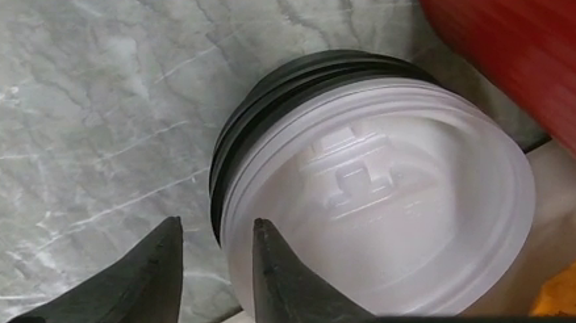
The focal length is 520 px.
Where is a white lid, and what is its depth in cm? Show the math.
Position in the image: (399, 192)
Edges: (226, 195), (534, 197)
Size in pixels = √((534 − 226)² + (197 − 195)²) = 308 px
True size ≈ 9.2 cm
Distance = focal length × true size ÷ size in pixels = 520 × 9.2 ÷ 308 = 15.5 cm
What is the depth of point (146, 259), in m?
0.109
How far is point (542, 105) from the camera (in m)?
0.118
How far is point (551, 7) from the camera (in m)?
0.103
